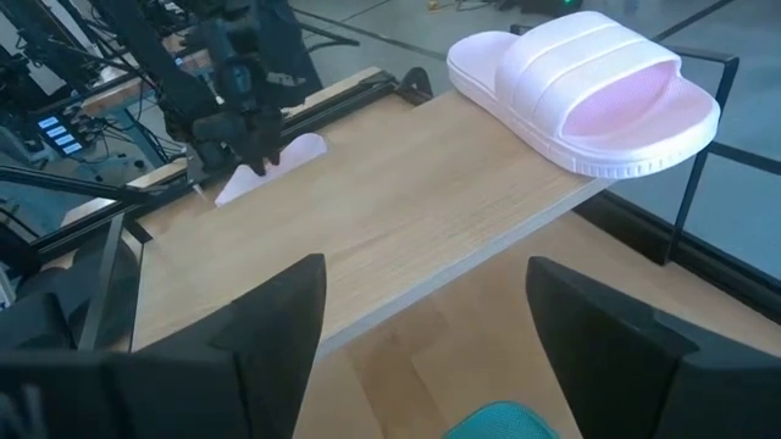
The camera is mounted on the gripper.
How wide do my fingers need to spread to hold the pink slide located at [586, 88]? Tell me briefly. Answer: To fit around the pink slide located at [586, 88], the fingers should spread 10.2 cm.
